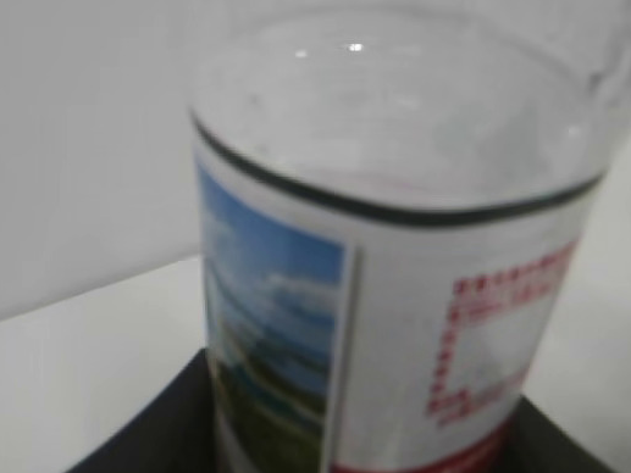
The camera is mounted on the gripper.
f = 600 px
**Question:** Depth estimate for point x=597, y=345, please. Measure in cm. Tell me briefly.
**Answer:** I'd say 31.0 centimeters.

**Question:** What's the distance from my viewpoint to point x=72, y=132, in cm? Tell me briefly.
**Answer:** That's 35.3 centimeters.

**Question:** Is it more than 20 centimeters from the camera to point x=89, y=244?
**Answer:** yes

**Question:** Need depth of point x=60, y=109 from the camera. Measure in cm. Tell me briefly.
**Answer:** It's roughly 34.4 centimeters from the lens.

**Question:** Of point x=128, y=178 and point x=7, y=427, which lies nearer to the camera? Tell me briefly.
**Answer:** Point x=7, y=427 sits closer.

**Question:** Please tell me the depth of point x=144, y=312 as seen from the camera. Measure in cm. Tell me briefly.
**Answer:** Roughly 35.9 centimeters.

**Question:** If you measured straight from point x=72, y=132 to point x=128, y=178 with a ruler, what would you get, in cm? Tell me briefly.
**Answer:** Straight line: 4.4 centimeters.

